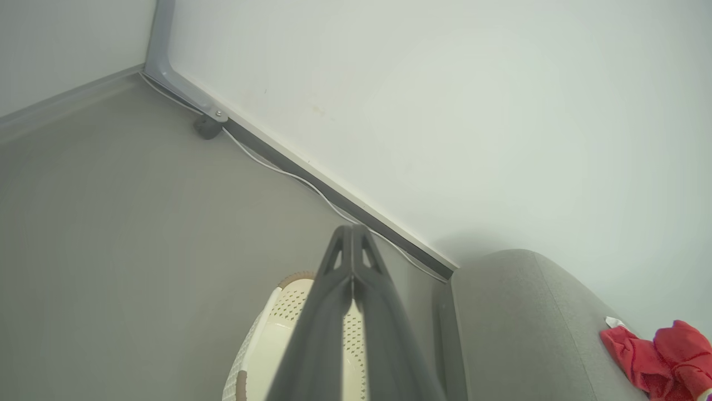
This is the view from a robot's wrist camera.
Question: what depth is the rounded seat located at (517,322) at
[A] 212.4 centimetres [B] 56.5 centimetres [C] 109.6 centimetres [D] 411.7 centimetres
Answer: B

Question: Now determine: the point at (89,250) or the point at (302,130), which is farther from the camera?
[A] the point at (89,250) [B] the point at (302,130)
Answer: B

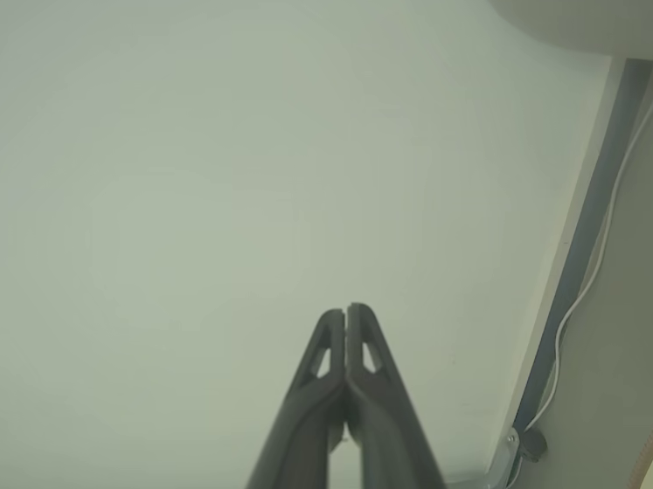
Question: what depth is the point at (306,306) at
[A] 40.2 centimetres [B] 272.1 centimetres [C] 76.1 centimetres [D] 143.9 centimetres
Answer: C

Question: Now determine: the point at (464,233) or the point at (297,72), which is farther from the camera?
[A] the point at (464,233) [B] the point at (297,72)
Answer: A

